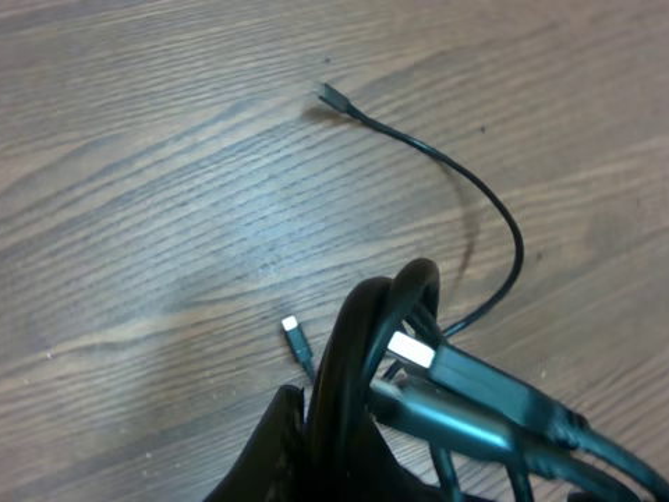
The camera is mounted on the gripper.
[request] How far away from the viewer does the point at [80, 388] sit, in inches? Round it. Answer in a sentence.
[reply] That's 11 inches.
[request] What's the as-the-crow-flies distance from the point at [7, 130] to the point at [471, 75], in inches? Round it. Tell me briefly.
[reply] Somewhere around 13 inches.
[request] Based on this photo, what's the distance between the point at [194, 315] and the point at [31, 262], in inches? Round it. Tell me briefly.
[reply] About 4 inches.
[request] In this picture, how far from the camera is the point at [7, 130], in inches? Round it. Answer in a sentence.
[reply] The point at [7, 130] sits about 11 inches away.
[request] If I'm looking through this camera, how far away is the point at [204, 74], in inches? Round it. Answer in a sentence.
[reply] It's about 12 inches away.
